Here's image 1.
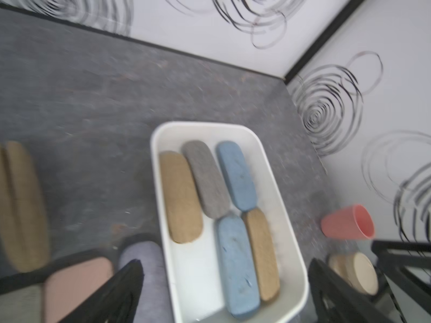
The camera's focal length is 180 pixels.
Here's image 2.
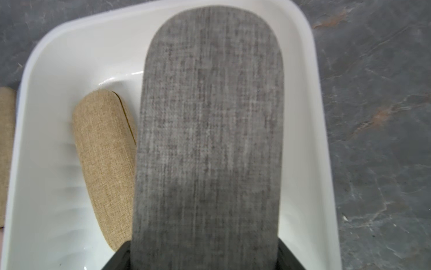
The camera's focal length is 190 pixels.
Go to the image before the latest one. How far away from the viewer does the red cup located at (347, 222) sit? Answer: 42.8 cm or so.
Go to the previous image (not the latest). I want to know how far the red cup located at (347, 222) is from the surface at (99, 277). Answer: Around 51.5 cm, point to point.
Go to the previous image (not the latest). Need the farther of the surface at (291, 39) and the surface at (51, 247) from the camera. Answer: The surface at (291, 39) sits farther back.
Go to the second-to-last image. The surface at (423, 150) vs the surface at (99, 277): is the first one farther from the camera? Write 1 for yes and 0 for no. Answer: 1
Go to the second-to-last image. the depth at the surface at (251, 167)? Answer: 44.3 cm.
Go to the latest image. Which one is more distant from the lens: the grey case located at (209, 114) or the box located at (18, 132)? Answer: The box is more distant.
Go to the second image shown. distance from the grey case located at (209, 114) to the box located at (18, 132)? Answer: About 19.3 cm apart.
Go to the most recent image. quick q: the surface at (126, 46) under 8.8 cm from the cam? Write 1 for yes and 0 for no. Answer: 0
